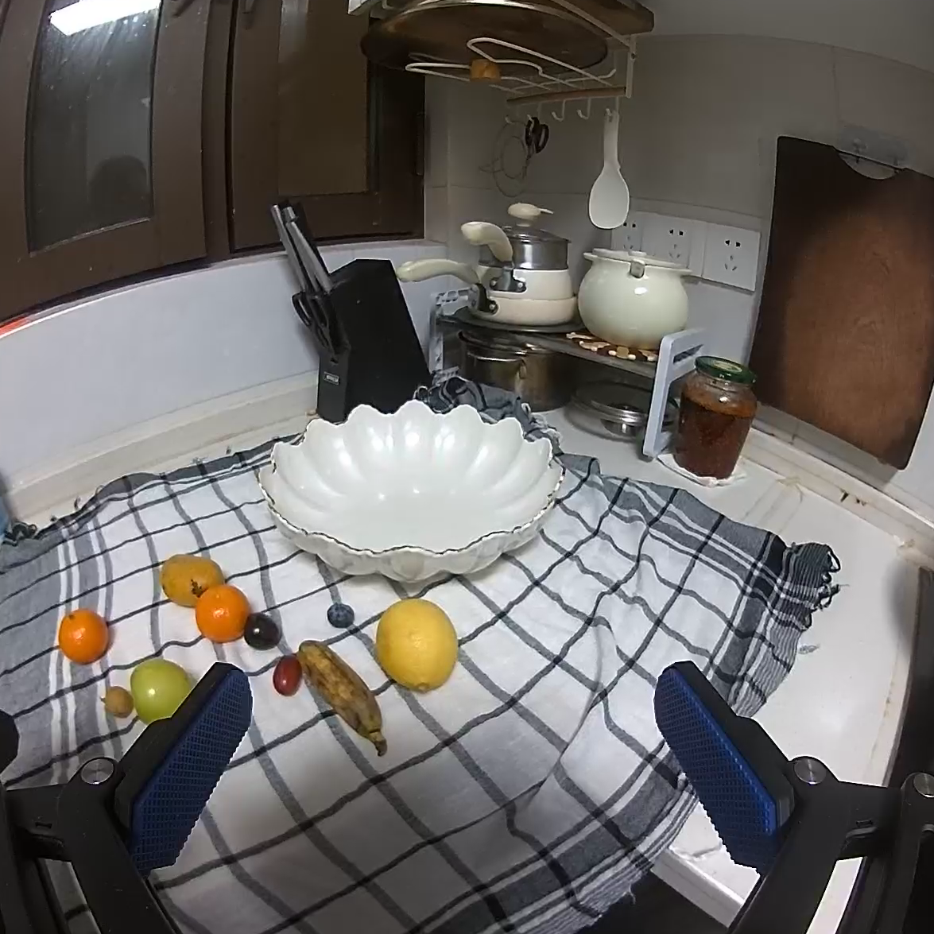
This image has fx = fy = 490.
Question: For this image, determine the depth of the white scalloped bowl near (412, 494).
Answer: 20.7 inches

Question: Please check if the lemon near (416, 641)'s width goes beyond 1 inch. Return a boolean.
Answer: true

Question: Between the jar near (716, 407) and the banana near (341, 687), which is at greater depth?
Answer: the jar

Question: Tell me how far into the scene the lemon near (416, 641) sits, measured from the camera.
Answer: 11.9 inches

